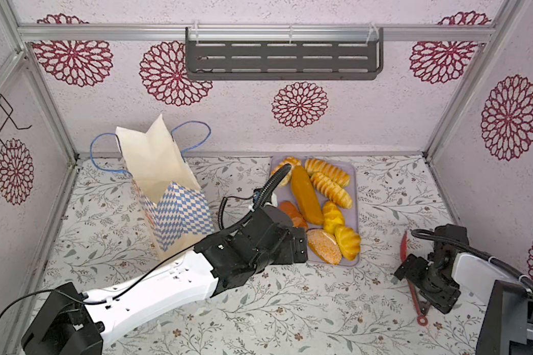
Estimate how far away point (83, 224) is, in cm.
106.7
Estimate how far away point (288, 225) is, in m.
0.60
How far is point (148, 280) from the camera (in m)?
0.51
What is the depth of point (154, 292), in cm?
49.3
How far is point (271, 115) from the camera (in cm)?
118.6
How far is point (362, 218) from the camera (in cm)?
108.0
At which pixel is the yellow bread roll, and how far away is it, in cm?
(349, 243), 96.6 cm
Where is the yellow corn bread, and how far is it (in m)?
(332, 218), 1.035 m
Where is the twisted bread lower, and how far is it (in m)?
(338, 194), 1.064 m
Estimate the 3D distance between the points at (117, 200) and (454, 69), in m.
1.03
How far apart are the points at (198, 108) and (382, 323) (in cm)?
77.0
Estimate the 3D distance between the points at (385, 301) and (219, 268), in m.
0.56
